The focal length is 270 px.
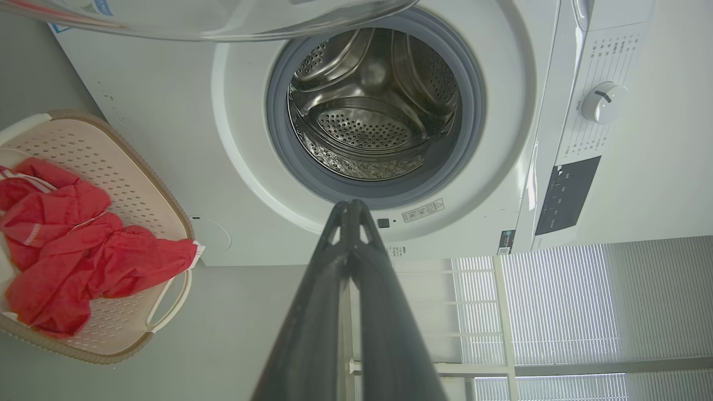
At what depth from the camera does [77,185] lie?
37.9 cm

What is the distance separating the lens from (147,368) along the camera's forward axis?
0.53m

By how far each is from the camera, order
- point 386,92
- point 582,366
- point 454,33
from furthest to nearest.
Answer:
1. point 582,366
2. point 386,92
3. point 454,33

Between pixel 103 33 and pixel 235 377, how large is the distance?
0.88 meters

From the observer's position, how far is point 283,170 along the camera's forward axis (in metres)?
0.51

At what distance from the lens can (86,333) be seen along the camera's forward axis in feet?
1.21

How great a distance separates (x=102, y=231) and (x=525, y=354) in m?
2.27

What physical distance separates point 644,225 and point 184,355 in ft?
3.46

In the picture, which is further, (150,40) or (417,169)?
(417,169)

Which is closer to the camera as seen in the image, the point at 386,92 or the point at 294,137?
the point at 294,137

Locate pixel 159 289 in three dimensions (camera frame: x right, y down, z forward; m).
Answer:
(-0.315, 0.158, 0.434)

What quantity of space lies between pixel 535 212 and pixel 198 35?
621mm

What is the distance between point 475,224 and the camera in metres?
0.52

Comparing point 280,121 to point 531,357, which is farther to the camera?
point 531,357

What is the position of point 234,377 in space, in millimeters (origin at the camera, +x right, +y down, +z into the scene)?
(-350, 546, 787)

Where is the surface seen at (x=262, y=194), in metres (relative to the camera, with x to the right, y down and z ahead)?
(-0.177, 0.003, 0.528)

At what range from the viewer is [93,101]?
45.8cm

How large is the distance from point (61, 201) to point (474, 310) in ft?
6.99

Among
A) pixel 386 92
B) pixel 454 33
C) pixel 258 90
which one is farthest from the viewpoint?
pixel 386 92

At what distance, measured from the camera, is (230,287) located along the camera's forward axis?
2.663 ft

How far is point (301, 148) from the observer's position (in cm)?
50.7

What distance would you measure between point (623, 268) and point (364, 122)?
199.2 cm

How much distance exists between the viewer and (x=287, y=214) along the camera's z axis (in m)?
0.55
